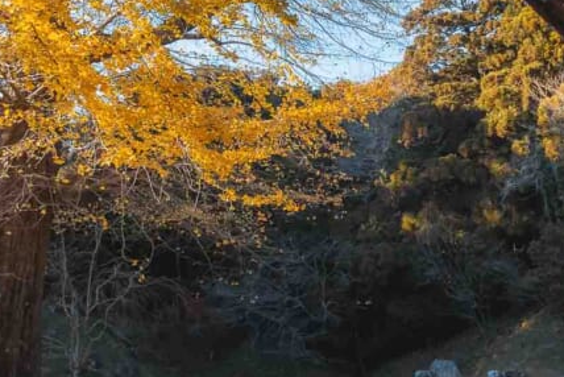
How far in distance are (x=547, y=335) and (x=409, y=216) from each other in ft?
17.4

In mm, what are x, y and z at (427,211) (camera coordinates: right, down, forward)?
(4814, 679, 18837)

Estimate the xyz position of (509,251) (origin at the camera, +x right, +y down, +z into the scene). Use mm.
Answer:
(7489, 1976, 18807)

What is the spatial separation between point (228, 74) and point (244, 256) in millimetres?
11520

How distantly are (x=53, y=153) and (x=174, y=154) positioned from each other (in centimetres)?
176

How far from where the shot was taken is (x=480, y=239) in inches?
724

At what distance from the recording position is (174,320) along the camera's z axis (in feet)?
62.1

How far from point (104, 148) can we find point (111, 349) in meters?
12.8

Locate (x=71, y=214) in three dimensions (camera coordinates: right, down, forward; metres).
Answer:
(-2.54, 0.26, 7.41)

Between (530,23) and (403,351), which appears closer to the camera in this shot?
(530,23)

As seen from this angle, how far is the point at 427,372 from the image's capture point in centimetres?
1660

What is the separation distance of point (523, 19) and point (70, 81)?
16566 mm

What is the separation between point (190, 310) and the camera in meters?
16.0

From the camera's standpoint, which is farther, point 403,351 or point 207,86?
point 403,351

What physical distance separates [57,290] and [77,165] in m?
9.14

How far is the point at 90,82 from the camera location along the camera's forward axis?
4255 mm

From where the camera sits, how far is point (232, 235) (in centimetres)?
818

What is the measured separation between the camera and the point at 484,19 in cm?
2024

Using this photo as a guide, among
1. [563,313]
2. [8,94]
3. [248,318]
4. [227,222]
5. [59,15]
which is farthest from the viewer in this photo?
[248,318]

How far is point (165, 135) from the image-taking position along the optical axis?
197 inches

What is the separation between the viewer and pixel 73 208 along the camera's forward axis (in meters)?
7.20

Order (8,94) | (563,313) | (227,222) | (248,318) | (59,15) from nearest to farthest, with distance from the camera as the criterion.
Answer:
(59,15), (8,94), (227,222), (563,313), (248,318)

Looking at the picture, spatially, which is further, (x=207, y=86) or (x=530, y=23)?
(x=530, y=23)
